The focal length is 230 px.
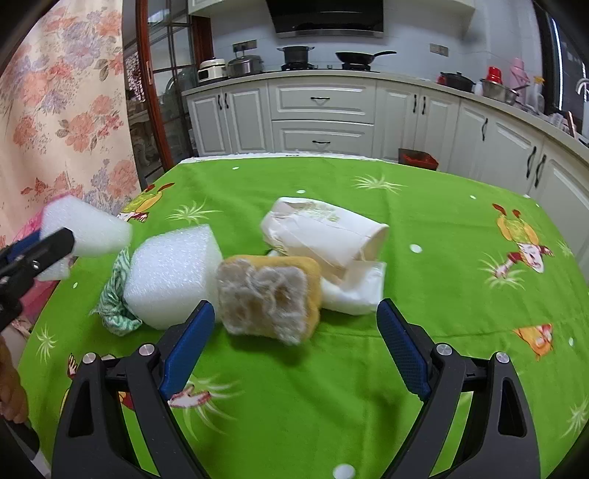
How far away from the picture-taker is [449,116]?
1.07 m

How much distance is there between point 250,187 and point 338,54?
1.62 meters

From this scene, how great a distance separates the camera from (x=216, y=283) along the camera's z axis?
0.14m

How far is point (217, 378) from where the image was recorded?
0.414 feet

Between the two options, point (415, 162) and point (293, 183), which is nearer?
point (293, 183)

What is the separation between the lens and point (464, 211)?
0.24 metres

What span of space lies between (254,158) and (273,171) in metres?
0.08

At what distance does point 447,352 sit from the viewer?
0.213 feet

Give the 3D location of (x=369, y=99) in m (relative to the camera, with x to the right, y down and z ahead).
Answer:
(0.473, -0.930, 1.197)

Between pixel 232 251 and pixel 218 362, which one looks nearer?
pixel 218 362

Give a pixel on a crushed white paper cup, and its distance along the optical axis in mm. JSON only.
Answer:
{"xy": [324, 232], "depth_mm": 159}

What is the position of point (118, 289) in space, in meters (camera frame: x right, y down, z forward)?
(-0.126, 0.033, 0.123)

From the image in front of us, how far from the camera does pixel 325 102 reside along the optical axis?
51.11 inches

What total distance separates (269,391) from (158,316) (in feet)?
0.30

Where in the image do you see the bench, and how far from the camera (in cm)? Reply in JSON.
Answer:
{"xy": [442, 228], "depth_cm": 22.0}

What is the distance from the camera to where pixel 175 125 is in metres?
1.69

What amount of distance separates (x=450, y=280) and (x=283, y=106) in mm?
1588

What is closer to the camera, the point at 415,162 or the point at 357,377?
the point at 357,377

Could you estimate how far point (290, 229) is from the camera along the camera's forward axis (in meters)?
0.17

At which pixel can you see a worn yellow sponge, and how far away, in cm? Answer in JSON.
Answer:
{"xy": [267, 297], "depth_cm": 12.4}
